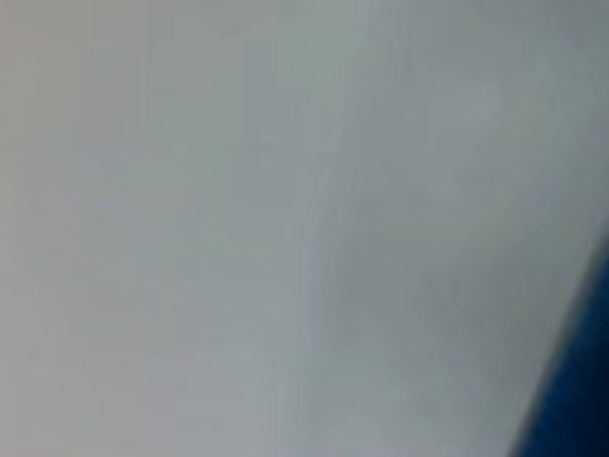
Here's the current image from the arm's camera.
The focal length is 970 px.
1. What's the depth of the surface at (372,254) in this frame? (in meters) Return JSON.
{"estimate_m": 0.156}
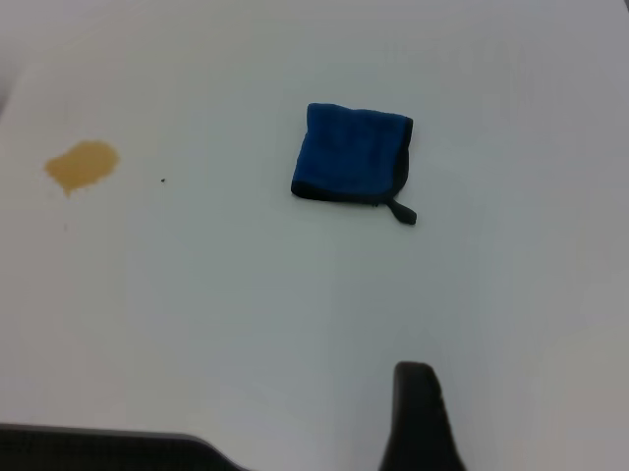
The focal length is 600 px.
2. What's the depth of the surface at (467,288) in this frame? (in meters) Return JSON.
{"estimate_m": 0.523}
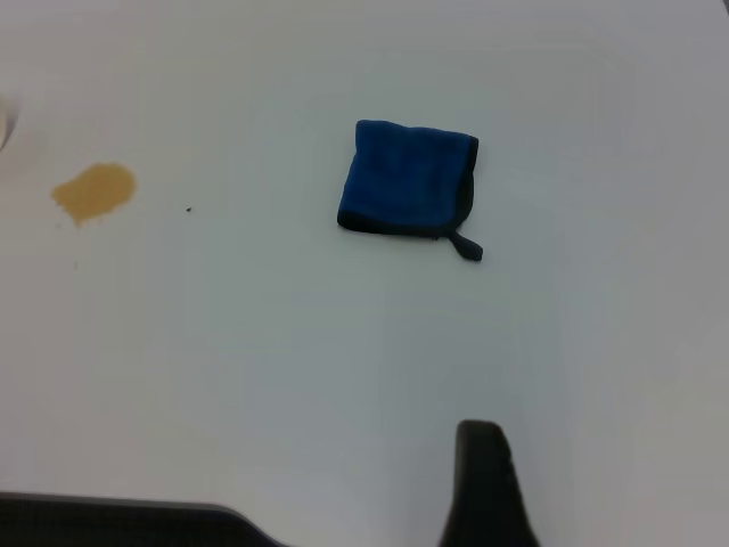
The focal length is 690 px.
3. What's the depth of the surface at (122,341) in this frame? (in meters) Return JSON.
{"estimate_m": 0.526}
